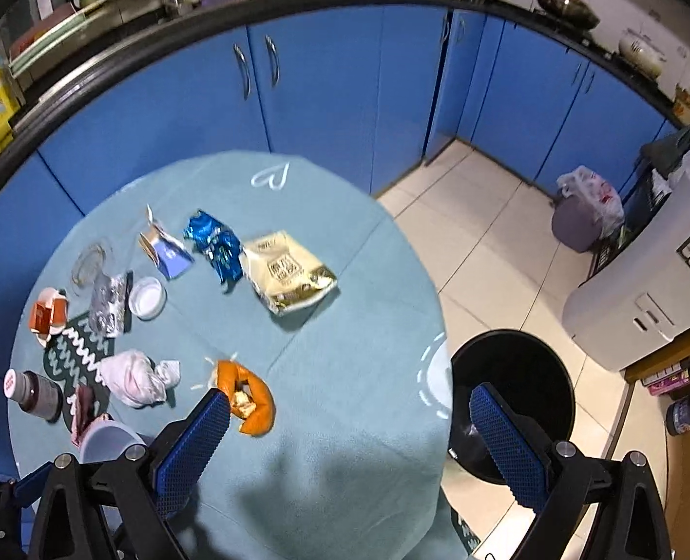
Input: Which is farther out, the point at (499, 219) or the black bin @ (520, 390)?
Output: Comparing the point at (499, 219) with the black bin @ (520, 390), the object at greater depth is the point at (499, 219).
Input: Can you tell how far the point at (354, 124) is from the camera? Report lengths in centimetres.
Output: Looking through the camera, the point at (354, 124) is about 71.7 centimetres away.
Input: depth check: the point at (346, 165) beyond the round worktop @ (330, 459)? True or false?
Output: True
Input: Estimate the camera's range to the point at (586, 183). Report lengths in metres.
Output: Looking through the camera, the point at (586, 183) is about 0.828 metres away.
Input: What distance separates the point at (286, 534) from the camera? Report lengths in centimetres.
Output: Looking through the camera, the point at (286, 534) is about 14.5 centimetres away.
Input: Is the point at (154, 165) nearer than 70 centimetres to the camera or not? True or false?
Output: True
